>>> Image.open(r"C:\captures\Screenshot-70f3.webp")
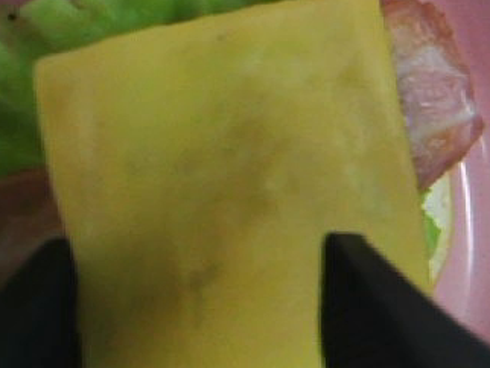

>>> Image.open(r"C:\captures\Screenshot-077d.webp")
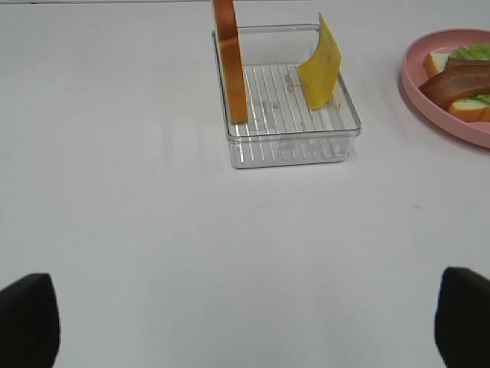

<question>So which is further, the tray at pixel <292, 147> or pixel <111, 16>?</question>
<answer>Pixel <111, 16>.</answer>
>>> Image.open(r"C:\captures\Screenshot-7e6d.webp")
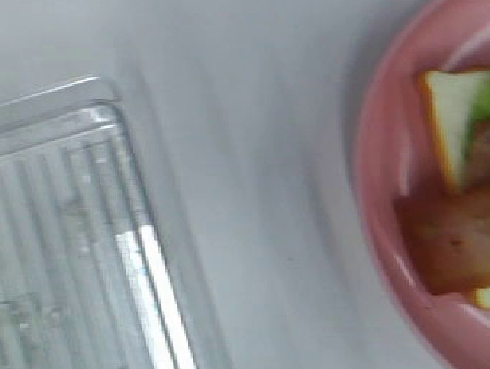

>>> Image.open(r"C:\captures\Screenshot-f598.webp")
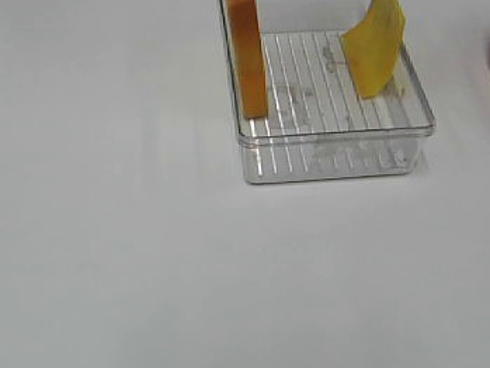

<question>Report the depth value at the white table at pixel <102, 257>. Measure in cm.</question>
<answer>About 43.4 centimetres.</answer>
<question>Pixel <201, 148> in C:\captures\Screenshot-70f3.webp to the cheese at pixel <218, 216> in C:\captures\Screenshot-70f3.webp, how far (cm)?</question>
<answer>About 1.2 centimetres.</answer>
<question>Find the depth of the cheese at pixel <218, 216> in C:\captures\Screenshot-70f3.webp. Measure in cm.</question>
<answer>About 13.1 centimetres.</answer>
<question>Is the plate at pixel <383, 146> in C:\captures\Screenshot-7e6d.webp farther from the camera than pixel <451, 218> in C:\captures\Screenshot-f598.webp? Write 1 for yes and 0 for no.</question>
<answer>0</answer>
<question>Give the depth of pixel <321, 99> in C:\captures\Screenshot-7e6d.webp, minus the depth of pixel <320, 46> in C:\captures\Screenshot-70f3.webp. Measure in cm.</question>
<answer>20.6 centimetres.</answer>
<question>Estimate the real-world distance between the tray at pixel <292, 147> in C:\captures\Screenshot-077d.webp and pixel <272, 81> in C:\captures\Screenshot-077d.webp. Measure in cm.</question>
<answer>About 14.1 centimetres.</answer>
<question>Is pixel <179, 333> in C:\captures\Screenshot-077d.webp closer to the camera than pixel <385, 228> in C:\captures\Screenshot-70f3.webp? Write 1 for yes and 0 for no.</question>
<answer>0</answer>
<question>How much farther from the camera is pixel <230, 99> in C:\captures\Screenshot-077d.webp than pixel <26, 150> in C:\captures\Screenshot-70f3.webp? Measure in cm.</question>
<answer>34.9 centimetres.</answer>
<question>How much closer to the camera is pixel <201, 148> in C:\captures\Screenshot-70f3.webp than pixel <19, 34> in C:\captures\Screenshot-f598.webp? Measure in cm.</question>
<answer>46.0 centimetres.</answer>
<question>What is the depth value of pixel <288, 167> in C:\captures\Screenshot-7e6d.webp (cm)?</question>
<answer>About 34.9 centimetres.</answer>
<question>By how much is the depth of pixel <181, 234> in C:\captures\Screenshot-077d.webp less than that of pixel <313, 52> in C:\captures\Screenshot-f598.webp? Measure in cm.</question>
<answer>15.6 centimetres.</answer>
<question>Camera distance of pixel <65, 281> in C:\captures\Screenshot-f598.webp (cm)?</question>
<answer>About 42.2 centimetres.</answer>
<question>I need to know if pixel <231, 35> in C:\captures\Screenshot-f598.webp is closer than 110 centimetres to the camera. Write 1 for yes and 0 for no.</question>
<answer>1</answer>
